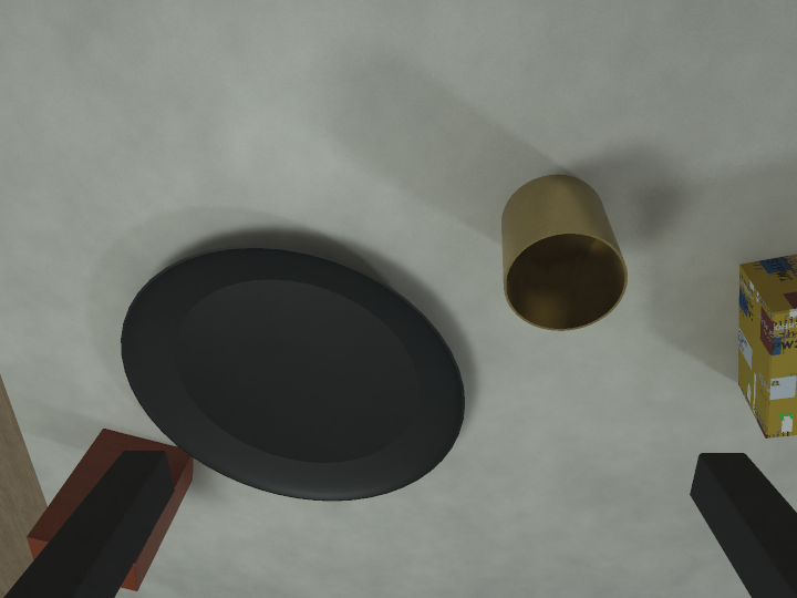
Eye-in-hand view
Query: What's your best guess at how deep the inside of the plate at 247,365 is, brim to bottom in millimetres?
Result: about 12mm
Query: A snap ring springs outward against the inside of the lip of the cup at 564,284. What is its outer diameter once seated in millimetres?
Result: about 48mm
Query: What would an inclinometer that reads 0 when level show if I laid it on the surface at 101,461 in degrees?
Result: about 90°
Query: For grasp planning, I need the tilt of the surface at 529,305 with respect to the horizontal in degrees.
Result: about 90°
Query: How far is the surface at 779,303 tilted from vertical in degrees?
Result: about 0°
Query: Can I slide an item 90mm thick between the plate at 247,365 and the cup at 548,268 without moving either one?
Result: no
